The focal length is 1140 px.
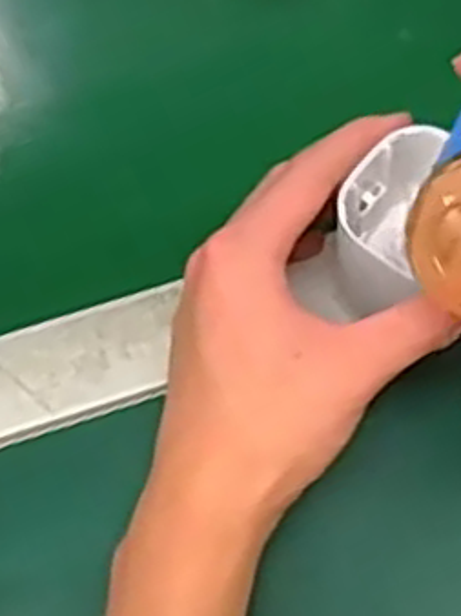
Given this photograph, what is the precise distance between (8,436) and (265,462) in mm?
111

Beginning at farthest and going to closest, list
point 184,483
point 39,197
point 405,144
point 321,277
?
1. point 39,197
2. point 321,277
3. point 405,144
4. point 184,483

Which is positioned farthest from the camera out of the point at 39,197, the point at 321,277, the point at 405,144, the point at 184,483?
the point at 39,197

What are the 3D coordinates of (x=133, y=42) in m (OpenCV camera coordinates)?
(-0.044, -0.119, 0.506)

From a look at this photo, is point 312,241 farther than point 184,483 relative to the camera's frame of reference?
Yes

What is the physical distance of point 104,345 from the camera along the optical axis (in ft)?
1.429

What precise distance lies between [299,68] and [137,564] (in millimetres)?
238

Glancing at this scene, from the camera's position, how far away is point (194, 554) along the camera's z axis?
13.78 inches

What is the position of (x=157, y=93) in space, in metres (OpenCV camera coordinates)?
(-0.032, -0.094, 0.499)

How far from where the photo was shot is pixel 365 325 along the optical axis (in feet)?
1.181

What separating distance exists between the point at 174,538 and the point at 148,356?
96 millimetres

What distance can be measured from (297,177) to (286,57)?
0.141 m

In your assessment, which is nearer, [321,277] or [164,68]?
[321,277]

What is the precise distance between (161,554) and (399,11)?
0.891 feet

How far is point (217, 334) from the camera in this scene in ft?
1.183

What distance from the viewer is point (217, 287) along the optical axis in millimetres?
361

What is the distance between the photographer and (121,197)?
48.9 centimetres

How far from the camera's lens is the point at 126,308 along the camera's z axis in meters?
0.441

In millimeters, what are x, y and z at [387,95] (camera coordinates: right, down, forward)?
(68, -93, 489)

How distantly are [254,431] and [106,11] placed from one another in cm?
24.1

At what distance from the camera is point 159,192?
0.491 m

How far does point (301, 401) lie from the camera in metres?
0.359

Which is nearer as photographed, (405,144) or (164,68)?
(405,144)
